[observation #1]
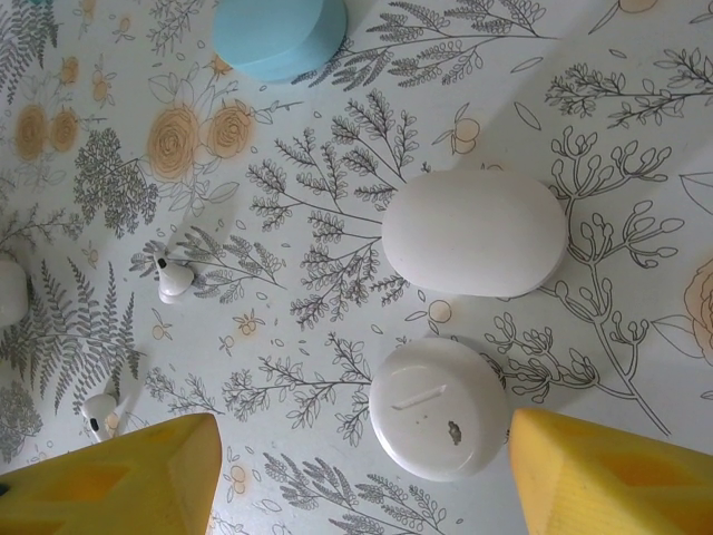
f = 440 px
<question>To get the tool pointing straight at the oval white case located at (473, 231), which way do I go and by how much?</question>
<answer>right by 0.035 metres, up by 0.024 metres</answer>
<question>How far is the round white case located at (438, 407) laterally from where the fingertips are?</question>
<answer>right by 0.025 metres</answer>
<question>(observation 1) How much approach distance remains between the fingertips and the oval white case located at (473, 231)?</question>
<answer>about 0.058 metres</answer>
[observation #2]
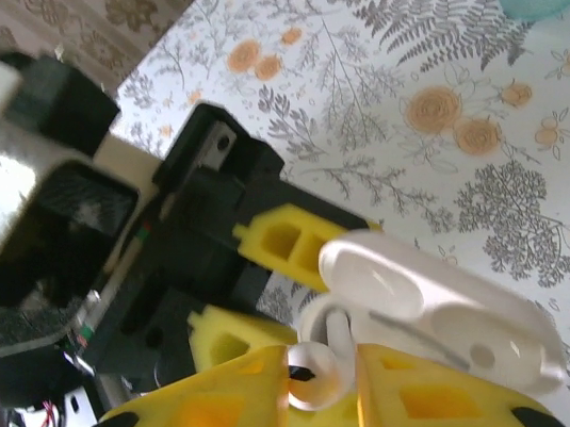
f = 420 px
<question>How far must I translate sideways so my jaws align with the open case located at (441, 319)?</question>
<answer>right by 0.027 metres</answer>
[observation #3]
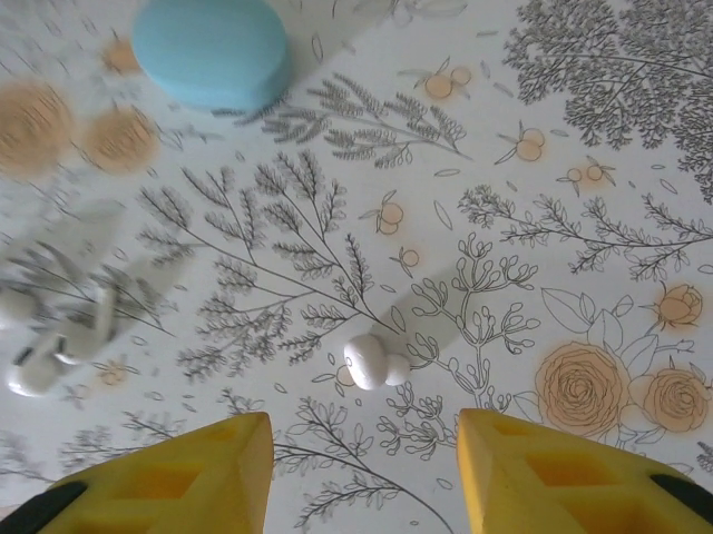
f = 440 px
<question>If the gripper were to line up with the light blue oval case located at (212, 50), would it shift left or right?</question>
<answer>left</answer>
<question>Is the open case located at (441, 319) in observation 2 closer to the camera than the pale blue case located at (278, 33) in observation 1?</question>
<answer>yes</answer>
